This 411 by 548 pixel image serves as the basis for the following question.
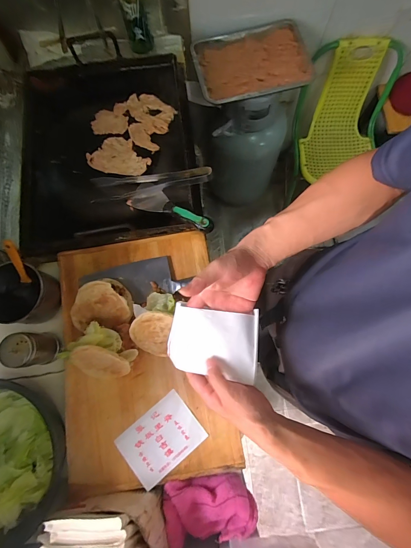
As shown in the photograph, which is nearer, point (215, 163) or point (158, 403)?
point (158, 403)

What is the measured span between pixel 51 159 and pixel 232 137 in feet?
1.854

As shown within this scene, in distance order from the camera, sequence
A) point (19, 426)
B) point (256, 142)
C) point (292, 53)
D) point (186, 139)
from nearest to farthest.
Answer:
point (19, 426)
point (186, 139)
point (292, 53)
point (256, 142)

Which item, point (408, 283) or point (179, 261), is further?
point (179, 261)

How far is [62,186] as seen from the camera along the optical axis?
2.317 ft

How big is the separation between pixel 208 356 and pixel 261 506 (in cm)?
108.7

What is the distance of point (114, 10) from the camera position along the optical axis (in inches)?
28.10

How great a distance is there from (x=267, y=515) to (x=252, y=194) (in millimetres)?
1295

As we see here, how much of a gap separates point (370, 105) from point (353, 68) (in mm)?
223

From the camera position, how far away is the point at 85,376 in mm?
535

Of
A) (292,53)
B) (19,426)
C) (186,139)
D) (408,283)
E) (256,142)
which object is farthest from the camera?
(256,142)

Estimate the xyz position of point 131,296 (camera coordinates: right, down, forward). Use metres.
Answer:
(-0.151, 0.047, 0.585)

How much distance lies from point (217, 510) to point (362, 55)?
1.267 metres

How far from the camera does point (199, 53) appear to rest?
2.698 ft

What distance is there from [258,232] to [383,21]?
93.1cm

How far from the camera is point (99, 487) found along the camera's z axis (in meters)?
0.521

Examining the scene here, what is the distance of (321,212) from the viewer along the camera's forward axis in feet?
1.280

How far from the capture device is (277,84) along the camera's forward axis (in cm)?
80.8

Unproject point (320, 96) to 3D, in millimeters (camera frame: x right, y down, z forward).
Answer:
(415, -642, 1033)

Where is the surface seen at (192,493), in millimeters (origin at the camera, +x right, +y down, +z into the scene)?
(-22, 383, 499)

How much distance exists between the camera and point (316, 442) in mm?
364

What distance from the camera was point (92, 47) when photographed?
0.760 meters

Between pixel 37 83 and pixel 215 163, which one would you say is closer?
pixel 37 83
